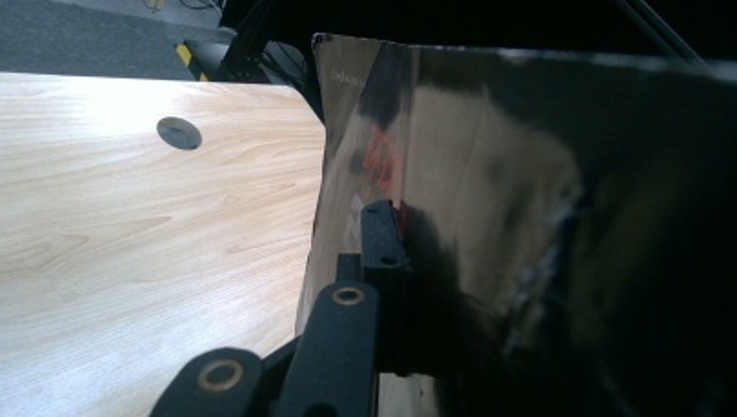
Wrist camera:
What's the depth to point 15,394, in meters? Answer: 0.244 meters.
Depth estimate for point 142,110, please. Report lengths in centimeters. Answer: 43.4 centimeters.
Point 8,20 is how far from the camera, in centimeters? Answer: 110.5 centimeters.
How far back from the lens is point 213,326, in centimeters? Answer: 34.7 centimeters.
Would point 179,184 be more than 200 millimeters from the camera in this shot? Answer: Yep.
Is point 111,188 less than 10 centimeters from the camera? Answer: Nope.
